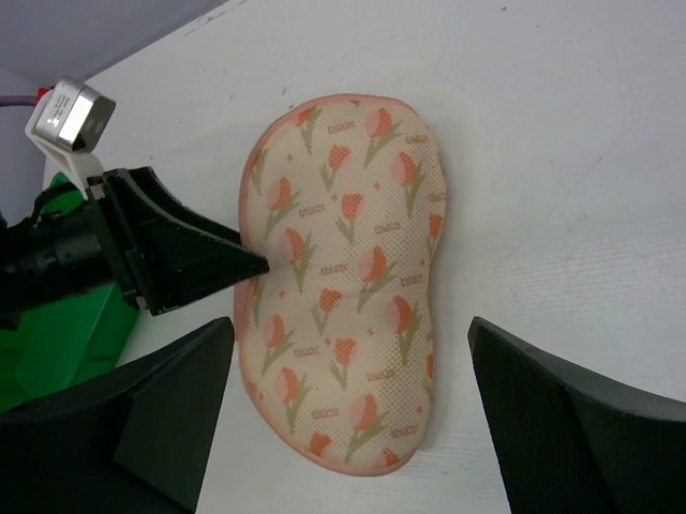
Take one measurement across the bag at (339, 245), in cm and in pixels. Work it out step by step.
Real size ≈ 32.8 cm
Opposite edges: (325, 467), (350, 94)
Size in the image = √((350 - 325)² + (467 - 94)²) = 374 px
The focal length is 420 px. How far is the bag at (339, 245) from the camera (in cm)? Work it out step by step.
Distance = focal length × real size / size in the image = 420 × 32.8 / 374 = 36.8 cm
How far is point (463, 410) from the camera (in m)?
0.35
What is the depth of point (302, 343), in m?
0.37
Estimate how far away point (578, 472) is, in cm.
7.6
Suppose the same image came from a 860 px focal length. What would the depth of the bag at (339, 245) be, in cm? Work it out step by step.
Distance = focal length × real size / size in the image = 860 × 32.8 / 374 = 75.4 cm
